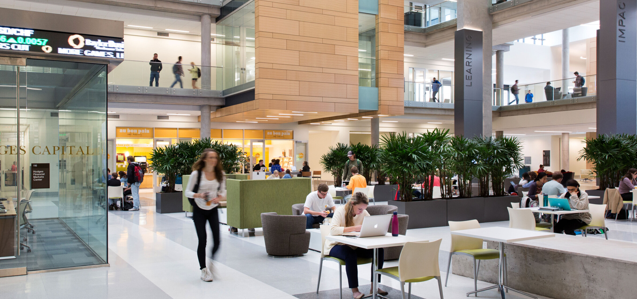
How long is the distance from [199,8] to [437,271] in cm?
1598

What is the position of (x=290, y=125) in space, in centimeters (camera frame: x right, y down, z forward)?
(-137, -117, 2373)

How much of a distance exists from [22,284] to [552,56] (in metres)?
35.7

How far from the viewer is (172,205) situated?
1276 centimetres

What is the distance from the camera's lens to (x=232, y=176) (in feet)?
42.3

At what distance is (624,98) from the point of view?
12.8m

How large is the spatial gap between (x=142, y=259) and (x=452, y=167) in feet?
21.6

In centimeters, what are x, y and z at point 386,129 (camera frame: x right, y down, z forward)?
(382, -111, 2748)

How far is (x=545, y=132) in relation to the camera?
2872 cm

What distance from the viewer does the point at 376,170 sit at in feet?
54.1

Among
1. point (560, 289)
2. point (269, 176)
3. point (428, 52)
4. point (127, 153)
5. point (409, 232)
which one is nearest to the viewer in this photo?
point (560, 289)

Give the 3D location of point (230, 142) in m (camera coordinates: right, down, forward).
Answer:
(-4.03, -0.34, 22.44)

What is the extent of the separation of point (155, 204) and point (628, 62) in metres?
13.9

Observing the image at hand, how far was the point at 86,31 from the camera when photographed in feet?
20.2

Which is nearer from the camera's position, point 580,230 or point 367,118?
point 580,230

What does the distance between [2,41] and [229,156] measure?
9027 mm

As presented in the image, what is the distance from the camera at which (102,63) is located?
21.0ft

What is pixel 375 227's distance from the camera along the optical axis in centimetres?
470

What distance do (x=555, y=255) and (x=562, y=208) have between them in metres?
2.91

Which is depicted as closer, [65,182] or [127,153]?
[65,182]

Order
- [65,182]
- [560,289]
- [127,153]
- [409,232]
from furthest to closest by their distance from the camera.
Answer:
[127,153], [409,232], [65,182], [560,289]

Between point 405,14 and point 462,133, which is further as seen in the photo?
point 405,14

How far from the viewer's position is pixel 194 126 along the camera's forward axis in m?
21.9
